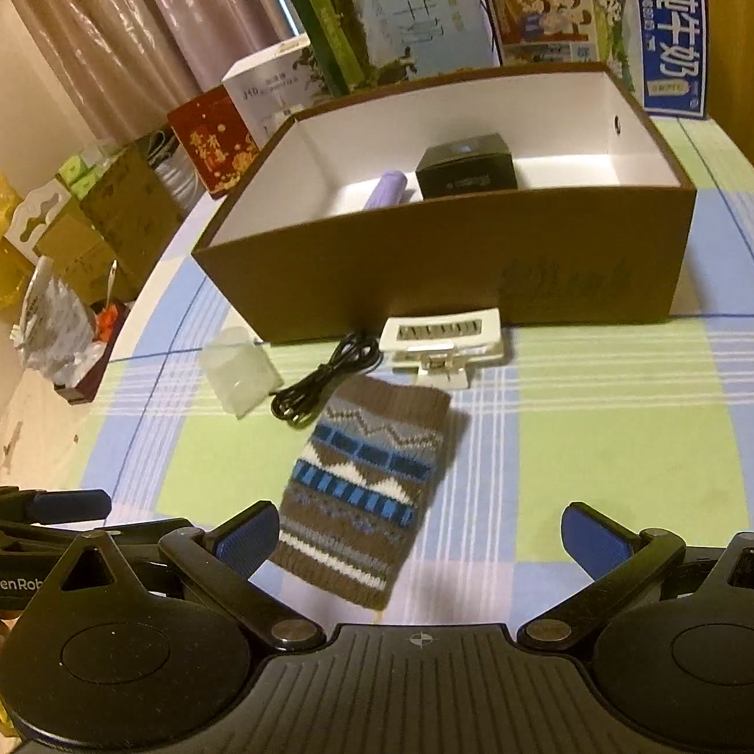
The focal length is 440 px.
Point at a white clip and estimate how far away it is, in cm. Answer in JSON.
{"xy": [439, 347], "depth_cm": 29.1}
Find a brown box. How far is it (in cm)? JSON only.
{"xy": [587, 242], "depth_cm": 23.4}
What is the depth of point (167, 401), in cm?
38.1
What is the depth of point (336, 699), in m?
0.043
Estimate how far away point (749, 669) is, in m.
0.039
